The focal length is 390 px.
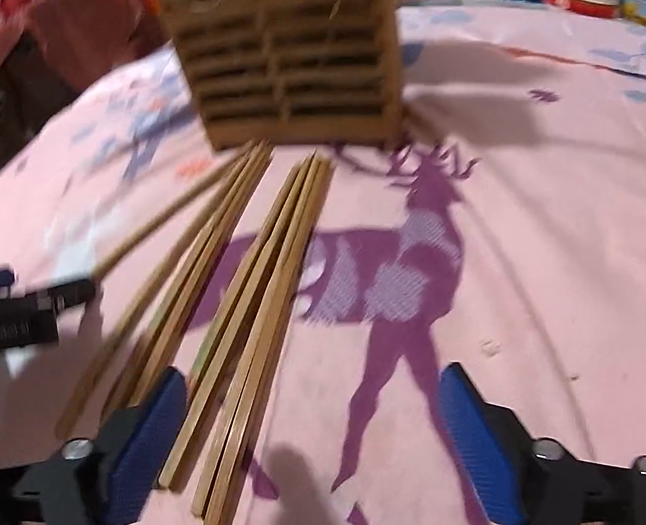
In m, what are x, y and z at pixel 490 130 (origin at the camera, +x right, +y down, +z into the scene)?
(0.113, -0.088, 0.233)

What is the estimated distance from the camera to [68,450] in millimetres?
65

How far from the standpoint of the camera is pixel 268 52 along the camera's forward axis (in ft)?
0.700

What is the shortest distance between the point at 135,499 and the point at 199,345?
104 mm

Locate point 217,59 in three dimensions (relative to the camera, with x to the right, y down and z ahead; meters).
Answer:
(-0.068, -0.134, 0.224)

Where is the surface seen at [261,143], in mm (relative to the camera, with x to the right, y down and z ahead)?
(-43, -85, 265)

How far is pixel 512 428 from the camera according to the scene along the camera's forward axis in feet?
0.251

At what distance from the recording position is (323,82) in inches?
8.77

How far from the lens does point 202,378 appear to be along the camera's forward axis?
157 millimetres

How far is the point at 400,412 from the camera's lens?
134 millimetres

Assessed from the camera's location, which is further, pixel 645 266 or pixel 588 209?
pixel 588 209

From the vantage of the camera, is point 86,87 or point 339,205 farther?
point 86,87

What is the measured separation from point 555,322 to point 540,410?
40 mm

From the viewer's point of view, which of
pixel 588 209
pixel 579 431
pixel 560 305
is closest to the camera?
pixel 579 431

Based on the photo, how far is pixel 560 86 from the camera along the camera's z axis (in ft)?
0.865

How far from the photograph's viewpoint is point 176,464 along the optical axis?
13.1 centimetres

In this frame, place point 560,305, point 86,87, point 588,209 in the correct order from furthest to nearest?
point 86,87 > point 588,209 > point 560,305

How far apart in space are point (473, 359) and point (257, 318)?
9.4 cm

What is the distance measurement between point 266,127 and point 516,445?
0.244 metres

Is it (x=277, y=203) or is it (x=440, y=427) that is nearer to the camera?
(x=440, y=427)

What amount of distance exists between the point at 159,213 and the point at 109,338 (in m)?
0.094

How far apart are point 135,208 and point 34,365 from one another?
13.0 centimetres

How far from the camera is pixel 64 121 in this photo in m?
0.462
